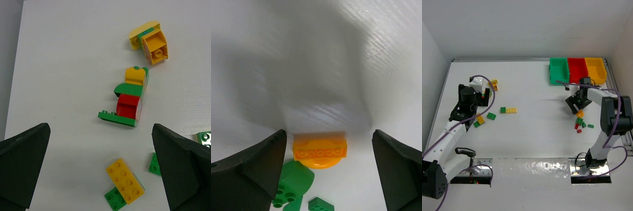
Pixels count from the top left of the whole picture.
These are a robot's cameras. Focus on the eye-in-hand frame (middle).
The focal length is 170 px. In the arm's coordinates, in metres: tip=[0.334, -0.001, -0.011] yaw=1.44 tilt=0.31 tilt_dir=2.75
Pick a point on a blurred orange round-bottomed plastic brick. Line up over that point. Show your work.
Blurred orange round-bottomed plastic brick: pixel (319, 153)
Spot straight below the gripper: (328, 130)
Error right in the picture ~ -0.009 m
Error up in the picture ~ -0.018 m
Picture right, in the arm's axes = (cos(yaw), sin(yaw)) = (cos(1.44), sin(1.44)) = (0.130, 0.991)
Picture up, in the arm's axes = (-sin(yaw), cos(yaw)) = (-0.991, 0.130)
Move = error right * picture right + error up * picture up = -0.009 * (0.130, 0.991) + (-0.018) * (-0.991, 0.130) = (0.017, -0.011) m
New position = tip + move = (0.334, -0.001) + (0.017, -0.011) = (0.351, -0.012) m
Distance to move = sqrt(0.017**2 + (-0.011)**2) = 0.02025 m
Lined up before the move (within 0.02 m)? 0.02025 >= 0.02, so no
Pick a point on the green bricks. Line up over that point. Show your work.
Green bricks: pixel (294, 180)
Spot straight below the gripper: (328, 130)
Error right in the picture ~ -0.033 m
Error up in the picture ~ -0.048 m
Picture right, in the arm's axes = (cos(yaw), sin(yaw)) = (cos(1.44), sin(1.44)) = (0.130, 0.991)
Picture up, in the arm's axes = (-sin(yaw), cos(yaw)) = (-0.991, 0.130)
Move = error right * picture right + error up * picture up = -0.033 * (0.130, 0.991) + (-0.048) * (-0.991, 0.130) = (0.043, -0.039) m
New position = tip + move = (0.334, -0.001) + (0.043, -0.039) = (0.377, -0.040) m
Distance to move = sqrt(0.043**2 + (-0.039)**2) = 0.058 m
Lined up before the move (within 0.02 m)? 0.058 >= 0.02, so no
